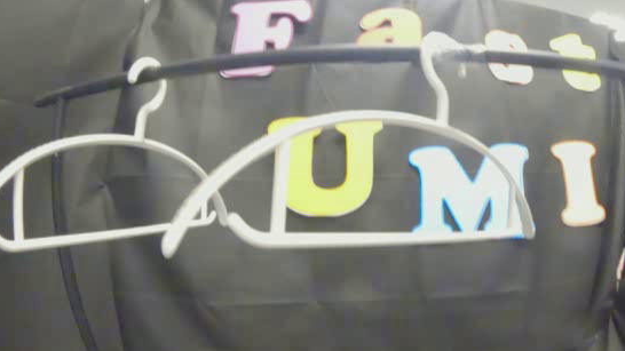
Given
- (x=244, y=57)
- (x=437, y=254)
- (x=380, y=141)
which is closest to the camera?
(x=244, y=57)

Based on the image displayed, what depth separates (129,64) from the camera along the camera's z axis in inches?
44.03

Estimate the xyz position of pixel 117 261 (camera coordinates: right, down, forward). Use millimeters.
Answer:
(-577, 259, 919)

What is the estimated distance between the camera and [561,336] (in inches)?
31.13

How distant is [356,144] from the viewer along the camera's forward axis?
103.1cm

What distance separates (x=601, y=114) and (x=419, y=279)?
86.4 centimetres

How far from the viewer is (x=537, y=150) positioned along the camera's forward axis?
2.986ft

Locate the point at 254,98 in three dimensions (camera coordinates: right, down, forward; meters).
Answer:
(-0.188, -0.269, 1.114)

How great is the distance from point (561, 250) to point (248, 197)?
89.2 cm

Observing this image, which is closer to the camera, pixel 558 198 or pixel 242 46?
pixel 558 198

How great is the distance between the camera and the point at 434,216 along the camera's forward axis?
969 mm

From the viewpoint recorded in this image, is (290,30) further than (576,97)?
Yes

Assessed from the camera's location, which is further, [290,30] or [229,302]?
[290,30]

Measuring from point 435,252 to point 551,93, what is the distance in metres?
0.67

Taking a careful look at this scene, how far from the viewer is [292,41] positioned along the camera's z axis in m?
1.16

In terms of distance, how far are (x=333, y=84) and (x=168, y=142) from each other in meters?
0.55

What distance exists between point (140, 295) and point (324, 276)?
0.54m

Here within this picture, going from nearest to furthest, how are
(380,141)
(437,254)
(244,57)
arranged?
(244,57), (437,254), (380,141)

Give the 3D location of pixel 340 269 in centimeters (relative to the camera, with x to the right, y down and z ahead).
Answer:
(6.2, 25.9, 86.1)

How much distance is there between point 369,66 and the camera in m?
1.11

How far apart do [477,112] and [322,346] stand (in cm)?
83.6

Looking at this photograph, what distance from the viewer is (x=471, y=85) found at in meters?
0.94

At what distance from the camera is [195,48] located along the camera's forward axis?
45.43 inches
